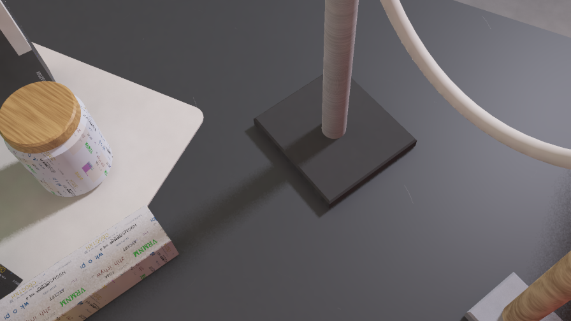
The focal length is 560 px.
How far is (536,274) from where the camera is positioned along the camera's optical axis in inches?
20.25

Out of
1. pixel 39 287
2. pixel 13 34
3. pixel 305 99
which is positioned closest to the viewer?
pixel 39 287

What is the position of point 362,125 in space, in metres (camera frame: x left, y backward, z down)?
(-0.081, -0.583, -0.037)

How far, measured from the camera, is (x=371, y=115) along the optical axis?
589mm

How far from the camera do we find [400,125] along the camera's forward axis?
581mm

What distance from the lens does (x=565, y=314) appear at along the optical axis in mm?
496

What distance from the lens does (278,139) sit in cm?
57.9

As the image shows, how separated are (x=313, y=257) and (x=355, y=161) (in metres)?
0.106

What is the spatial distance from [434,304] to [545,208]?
5.92 inches

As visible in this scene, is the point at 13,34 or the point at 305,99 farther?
the point at 305,99

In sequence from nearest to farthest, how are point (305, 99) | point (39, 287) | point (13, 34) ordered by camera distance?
1. point (39, 287)
2. point (13, 34)
3. point (305, 99)

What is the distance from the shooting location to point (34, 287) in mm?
488

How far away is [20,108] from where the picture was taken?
0.502m

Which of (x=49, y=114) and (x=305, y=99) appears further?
(x=305, y=99)

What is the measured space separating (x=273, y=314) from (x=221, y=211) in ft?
0.382

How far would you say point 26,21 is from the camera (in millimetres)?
695

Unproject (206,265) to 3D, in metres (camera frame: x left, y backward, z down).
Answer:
(0.075, -0.532, 0.100)

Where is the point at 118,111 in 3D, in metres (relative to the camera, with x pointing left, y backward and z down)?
(0.186, -0.621, -0.055)

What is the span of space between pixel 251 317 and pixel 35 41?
1.418 feet

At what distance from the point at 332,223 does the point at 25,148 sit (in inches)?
11.34

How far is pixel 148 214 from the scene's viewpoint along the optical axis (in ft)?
1.697

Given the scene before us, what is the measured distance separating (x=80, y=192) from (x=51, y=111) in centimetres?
9.7
